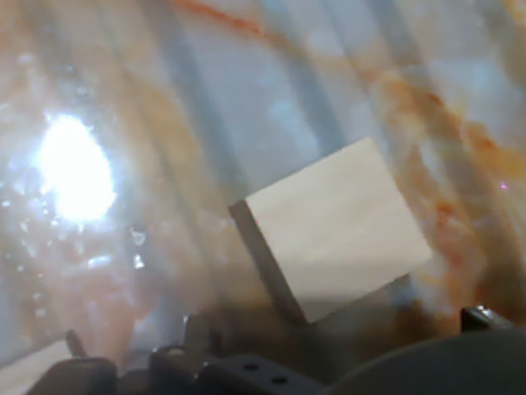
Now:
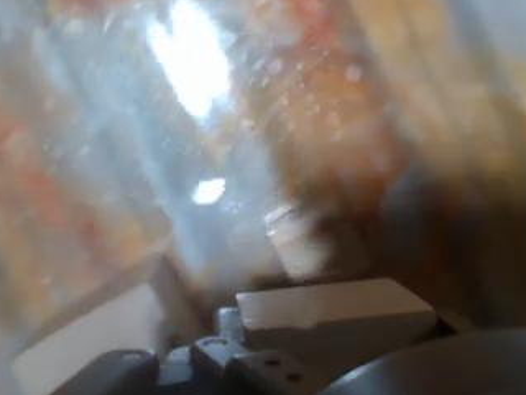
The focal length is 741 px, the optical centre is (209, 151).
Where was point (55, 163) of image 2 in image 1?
out of view
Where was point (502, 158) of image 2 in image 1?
[250, 296]
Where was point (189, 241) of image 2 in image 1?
out of view
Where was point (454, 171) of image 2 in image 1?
[201, 309]
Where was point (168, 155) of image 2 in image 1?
out of view
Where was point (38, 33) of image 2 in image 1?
out of view
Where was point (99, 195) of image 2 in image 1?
out of view
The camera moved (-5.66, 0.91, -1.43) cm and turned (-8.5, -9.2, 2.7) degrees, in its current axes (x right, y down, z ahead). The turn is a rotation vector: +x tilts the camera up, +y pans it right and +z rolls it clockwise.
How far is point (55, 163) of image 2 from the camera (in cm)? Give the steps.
Match in image 1: out of view, so can't triangulate
Depth by eye ~ 32.2 cm
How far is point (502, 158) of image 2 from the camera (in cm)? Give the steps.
Match in image 1: (250, 296)
Lens distortion: small
Without the rotation = (250, 296) rotated by (8.5, 9.2, -2.7) degrees = (374, 181)
Disparity in x = 374 - 502 = -128 px
Pixels from centre = 374 - 209 = 165 px
Depth = (focal length * move right - pixels from centre * move ahead) / disparity = (741 * (-5.66) - 165 * (-1.43)) / (-128) = (-4194.06 - (-235.95)) / (-128) = -3958.11 / (-128) = 30.9 cm
